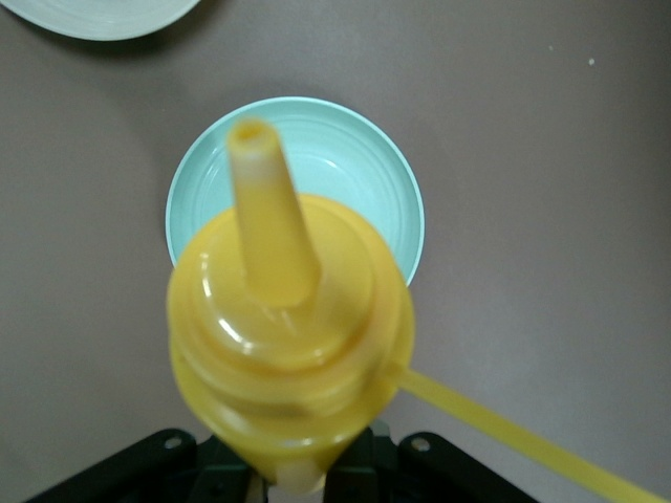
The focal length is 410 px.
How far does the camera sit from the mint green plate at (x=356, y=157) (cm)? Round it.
32 cm
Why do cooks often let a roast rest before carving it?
Resting helps the meat hold on to more of its juices when it is cut.
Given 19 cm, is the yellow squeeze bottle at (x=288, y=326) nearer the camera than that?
Yes
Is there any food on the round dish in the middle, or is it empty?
The part of the dish that can be seen looks empty.
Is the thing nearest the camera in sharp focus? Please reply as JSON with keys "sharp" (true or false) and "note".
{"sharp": false, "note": "The bottle closest to the camera looks soft and blurry, especially around its nozzle."}
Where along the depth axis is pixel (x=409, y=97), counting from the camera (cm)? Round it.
32 cm
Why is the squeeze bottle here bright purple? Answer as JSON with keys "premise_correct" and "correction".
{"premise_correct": false, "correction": "The squeeze bottle is yellow, not purple."}
